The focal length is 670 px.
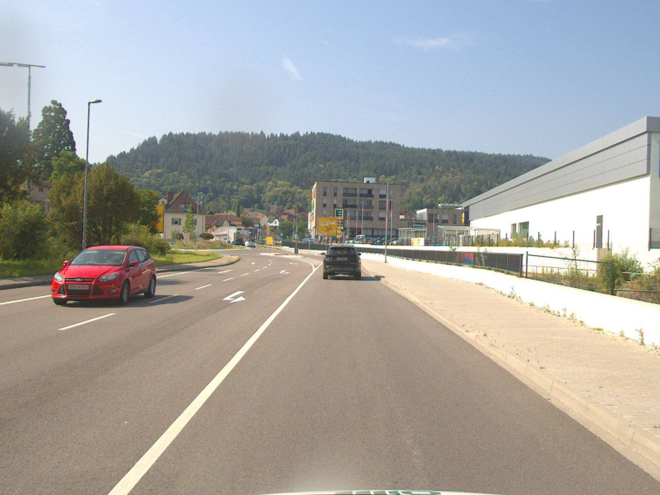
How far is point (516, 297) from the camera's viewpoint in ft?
65.8

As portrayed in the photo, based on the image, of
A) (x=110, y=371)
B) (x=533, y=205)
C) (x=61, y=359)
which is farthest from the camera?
(x=533, y=205)

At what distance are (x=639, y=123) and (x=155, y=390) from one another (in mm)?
35485

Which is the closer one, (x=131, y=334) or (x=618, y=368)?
(x=618, y=368)

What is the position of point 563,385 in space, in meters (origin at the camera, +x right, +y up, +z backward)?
(2.57, -1.44, -7.25)

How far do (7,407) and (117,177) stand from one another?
36902mm

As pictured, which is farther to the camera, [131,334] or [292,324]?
[292,324]

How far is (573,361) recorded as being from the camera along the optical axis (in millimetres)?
8720

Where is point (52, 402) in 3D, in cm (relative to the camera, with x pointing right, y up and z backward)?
(-274, -145, -668)

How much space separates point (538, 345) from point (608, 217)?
34.9m

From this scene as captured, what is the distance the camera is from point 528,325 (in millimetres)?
13410

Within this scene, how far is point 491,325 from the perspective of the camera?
13426mm

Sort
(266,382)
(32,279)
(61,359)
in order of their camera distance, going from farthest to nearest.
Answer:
(32,279)
(61,359)
(266,382)

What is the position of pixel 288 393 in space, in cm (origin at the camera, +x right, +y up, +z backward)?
(-44, -149, -719)

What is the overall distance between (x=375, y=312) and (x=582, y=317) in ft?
16.8

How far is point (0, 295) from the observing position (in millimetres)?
21209

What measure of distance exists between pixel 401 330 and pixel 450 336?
1.13 meters

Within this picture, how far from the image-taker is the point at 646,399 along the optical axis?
21.4ft

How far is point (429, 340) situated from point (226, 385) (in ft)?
15.7

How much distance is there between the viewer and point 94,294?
1728 cm

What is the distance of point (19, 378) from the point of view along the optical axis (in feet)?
26.4

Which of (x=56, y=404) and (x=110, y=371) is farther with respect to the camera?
(x=110, y=371)

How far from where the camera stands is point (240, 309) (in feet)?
56.0
